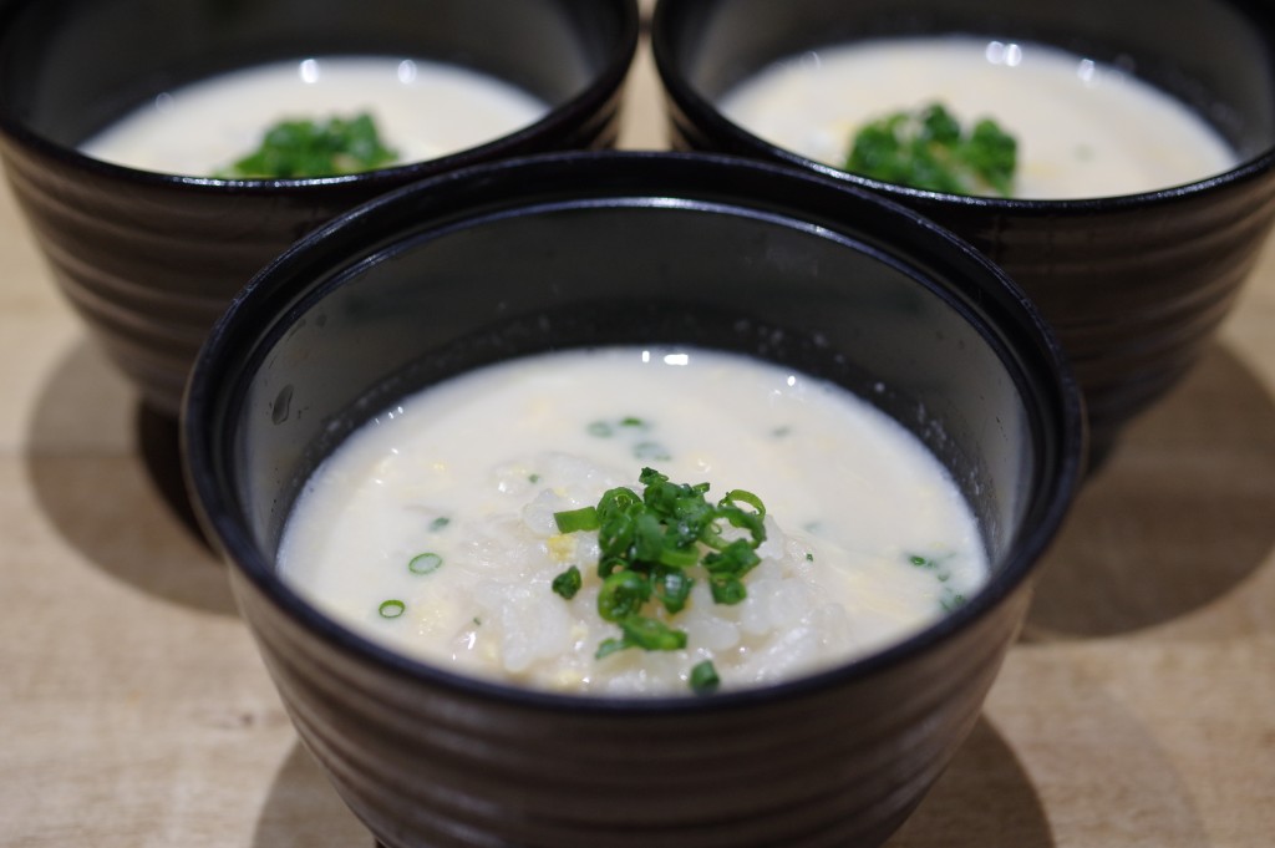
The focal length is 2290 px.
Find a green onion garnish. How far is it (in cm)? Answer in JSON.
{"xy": [663, 554], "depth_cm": 30.4}
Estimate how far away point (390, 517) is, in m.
0.339
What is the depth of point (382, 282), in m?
0.341
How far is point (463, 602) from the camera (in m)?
0.320
